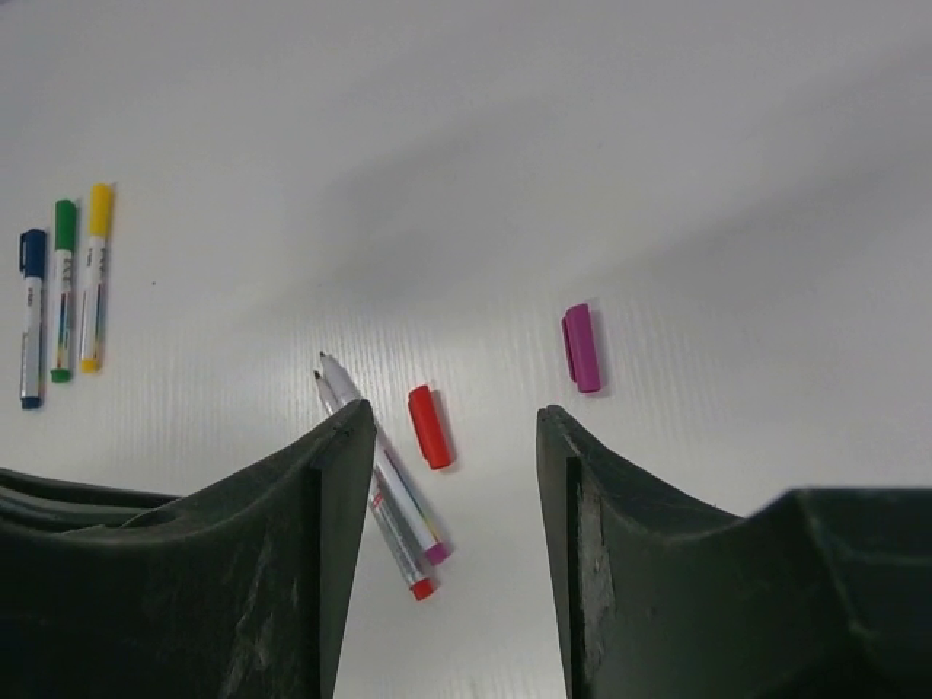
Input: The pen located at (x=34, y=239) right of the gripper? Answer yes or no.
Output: no
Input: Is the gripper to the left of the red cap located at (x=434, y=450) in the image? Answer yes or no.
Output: no
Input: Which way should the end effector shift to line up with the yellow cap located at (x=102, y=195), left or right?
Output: left
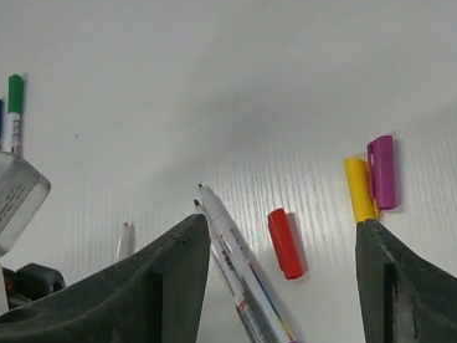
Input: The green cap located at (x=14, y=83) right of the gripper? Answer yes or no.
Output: no
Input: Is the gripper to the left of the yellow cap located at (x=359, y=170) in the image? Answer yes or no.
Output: yes
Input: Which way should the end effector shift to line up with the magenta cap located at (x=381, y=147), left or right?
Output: right
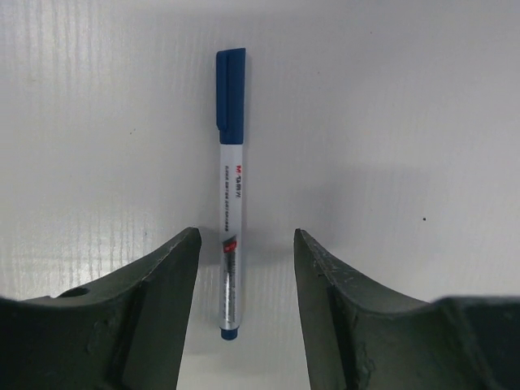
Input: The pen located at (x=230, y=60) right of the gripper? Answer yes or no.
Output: no
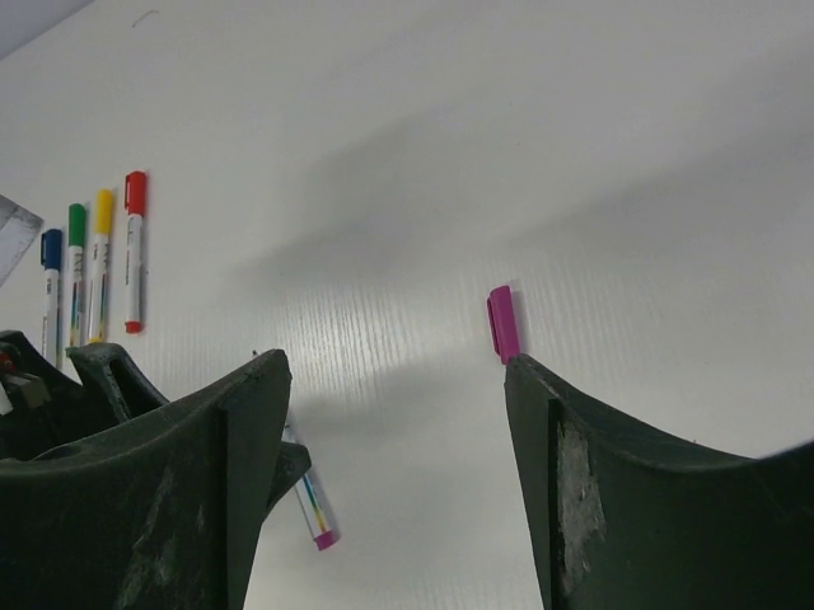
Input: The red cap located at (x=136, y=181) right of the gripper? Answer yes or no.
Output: no
